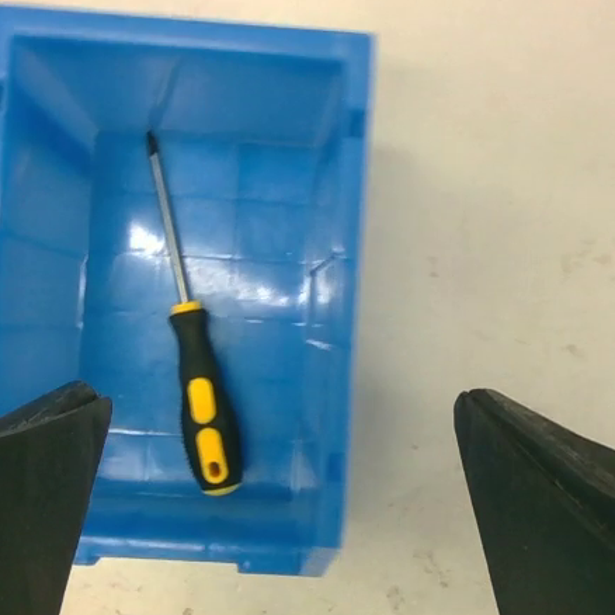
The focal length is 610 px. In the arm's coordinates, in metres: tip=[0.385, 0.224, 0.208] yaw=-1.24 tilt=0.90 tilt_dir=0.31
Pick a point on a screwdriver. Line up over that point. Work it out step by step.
Screwdriver: pixel (209, 419)
Going straight down, the gripper lands at: (271, 361)
Gap right in the picture ≈ -0.032 m
Gap up in the picture ≈ -0.029 m
Picture right, in the arm's axes = (cos(yaw), sin(yaw)) = (cos(-1.24), sin(-1.24)) = (0.325, -0.946)
Picture up, in the arm's axes = (-sin(yaw), cos(yaw)) = (0.946, 0.325)
Move = gap right × picture right + gap up × picture up = -0.032 × (0.325, -0.946) + (-0.029) × (0.946, 0.325) = (-0.038, 0.021) m
New position = tip + move = (0.385, 0.224) + (-0.038, 0.021) = (0.347, 0.245) m
Distance to move = √((-0.038)² + 0.021²) = 0.043 m
Lined up already (within 0.02 m)? 0.043 ≥ 0.02, so no
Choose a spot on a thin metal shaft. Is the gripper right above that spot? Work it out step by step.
Thin metal shaft: pixel (152, 142)
Going straight down, the gripper lands at: (271, 361)
Gap right in the picture ≈ -0.067 m
Gap up in the picture ≈ 0.121 m
Picture right, in the arm's axes = (cos(yaw), sin(yaw)) = (cos(-1.24), sin(-1.24)) = (0.325, -0.946)
Picture up, in the arm's axes = (-sin(yaw), cos(yaw)) = (0.946, 0.325)
Move = gap right × picture right + gap up × picture up = -0.067 × (0.325, -0.946) + 0.121 × (0.946, 0.325) = (0.093, 0.103) m
New position = tip + move = (0.385, 0.224) + (0.093, 0.103) = (0.478, 0.327) m
Distance to move = √(0.093² + 0.103²) = 0.139 m
Lined up (within 0.02 m)? 0.139 ≥ 0.02, so no
